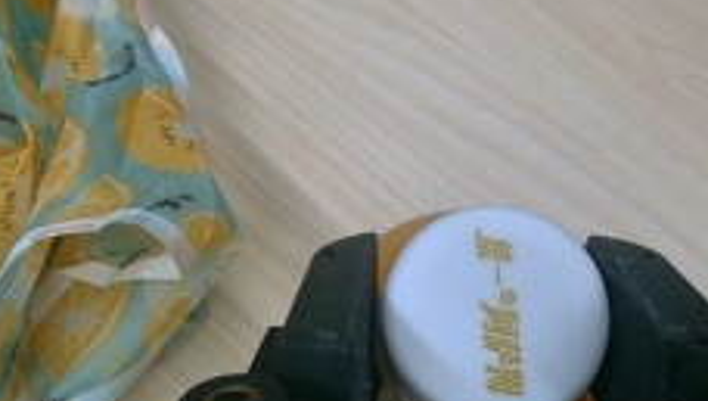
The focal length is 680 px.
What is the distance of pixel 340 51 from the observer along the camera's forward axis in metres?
0.295

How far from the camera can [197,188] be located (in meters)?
0.207

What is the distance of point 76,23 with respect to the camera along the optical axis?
0.829ft

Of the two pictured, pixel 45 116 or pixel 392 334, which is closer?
pixel 392 334

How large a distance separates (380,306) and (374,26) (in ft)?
0.736

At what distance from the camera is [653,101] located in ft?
0.906

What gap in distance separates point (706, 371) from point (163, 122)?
194 millimetres

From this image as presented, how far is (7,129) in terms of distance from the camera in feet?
0.868

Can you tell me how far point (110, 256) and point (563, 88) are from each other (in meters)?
0.187

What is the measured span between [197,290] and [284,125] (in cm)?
8.9

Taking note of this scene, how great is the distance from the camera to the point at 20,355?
8.98 inches

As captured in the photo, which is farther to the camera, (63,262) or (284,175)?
(284,175)

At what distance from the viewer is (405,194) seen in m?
0.270

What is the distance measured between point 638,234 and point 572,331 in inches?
7.49

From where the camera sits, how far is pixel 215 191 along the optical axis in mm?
208

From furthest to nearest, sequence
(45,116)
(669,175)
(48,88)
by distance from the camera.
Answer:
(669,175)
(48,88)
(45,116)

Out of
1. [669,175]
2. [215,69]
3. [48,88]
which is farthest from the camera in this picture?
[215,69]

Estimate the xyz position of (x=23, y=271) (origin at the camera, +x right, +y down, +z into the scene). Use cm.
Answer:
(-9.2, 2.1, 19.9)

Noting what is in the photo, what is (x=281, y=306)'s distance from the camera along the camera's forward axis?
258 millimetres

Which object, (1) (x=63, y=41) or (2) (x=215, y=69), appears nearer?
(1) (x=63, y=41)

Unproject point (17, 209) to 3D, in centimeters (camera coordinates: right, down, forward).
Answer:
(-9.4, 0.3, 20.0)

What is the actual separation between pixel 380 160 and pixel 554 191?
0.233 feet

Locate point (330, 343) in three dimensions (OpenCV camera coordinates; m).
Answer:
(-0.002, 0.015, 0.072)
